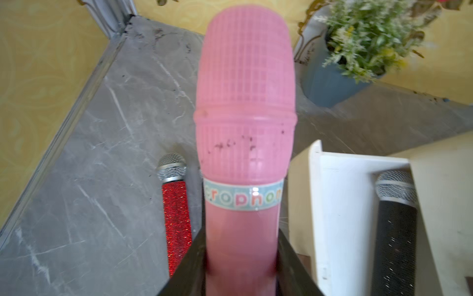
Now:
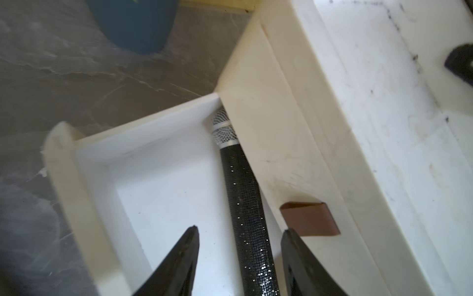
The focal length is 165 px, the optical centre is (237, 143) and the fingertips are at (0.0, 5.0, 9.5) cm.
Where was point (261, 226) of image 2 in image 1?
[409, 282]
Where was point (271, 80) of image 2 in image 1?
out of view
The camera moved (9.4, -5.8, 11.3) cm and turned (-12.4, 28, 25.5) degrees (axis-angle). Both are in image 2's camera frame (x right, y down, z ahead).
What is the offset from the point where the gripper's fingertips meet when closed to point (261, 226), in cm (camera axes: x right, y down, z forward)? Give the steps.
In image 1: (409, 282)
Lens distortion: small
Corrected for the turn = (409, 282) rotated by (12.4, -28, -25.5) degrees = (304, 161)
Parallax in y = 161 - 226 = -65 px
Pixels from centre = 161 - 143 = 18 px
Depth = (focal length × move down - pixels from centre × move ahead) / parallax = (165 × (-5.8) - 18 × 11.3) / (-65) = (-957 - 203.4) / (-65) = -1160.4 / (-65) = 17.9 cm
Right of the camera ≈ 2.5 cm
Down from the camera ≈ 8.3 cm
From the fingertips = (right, down, depth) - fingertips = (2.5, 8.3, 17.9) - (0.0, 5.0, 9.5) = (2.5, 3.3, 8.4) cm
Is that point where the fingertips would close? no
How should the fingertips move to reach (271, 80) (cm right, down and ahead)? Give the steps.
In image 1: out of view, so can't triangulate
Estimated depth ≈ 10.4 cm
Right of the camera ≈ 2.1 cm
Down from the camera ≈ -3.7 cm
From the fingertips = (right, down, depth) - fingertips = (2.1, -3.7, 10.4) - (0.0, 5.0, 9.5) = (2.1, -8.7, 0.9) cm
Is that point where the fingertips would close? no
